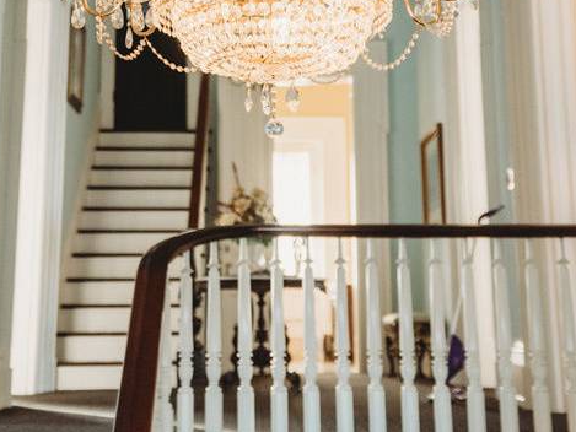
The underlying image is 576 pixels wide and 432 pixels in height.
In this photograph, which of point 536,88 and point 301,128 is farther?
point 301,128

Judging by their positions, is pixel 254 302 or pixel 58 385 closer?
pixel 58 385

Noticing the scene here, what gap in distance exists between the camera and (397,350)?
18.7 feet

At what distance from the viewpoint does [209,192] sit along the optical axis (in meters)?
7.09

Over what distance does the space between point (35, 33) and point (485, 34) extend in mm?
3116

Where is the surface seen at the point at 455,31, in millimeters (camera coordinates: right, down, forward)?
(1223, -1355, 5423)

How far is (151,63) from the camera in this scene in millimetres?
8439

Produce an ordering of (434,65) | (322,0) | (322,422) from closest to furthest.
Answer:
(322,0), (322,422), (434,65)

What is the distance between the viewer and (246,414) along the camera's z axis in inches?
117

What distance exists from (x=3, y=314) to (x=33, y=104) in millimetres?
1660

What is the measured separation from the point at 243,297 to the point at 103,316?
2.78 meters

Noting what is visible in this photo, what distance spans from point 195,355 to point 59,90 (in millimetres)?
2201

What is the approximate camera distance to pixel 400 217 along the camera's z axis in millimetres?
6729

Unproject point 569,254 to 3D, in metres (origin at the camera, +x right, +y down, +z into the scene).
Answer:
(1.43, 0.20, 3.78)

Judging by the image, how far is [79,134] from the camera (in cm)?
645

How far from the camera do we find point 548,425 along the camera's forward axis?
2981 mm

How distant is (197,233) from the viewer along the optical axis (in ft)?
9.16

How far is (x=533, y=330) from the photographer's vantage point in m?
3.05

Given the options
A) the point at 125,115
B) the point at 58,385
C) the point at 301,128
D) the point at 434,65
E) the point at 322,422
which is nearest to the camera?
the point at 322,422

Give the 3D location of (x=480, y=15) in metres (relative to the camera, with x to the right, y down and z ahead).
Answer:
(1.19, -1.24, 4.59)

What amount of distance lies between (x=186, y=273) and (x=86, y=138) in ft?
14.0

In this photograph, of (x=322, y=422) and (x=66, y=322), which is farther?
(x=66, y=322)

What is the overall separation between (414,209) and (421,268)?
1.83 feet
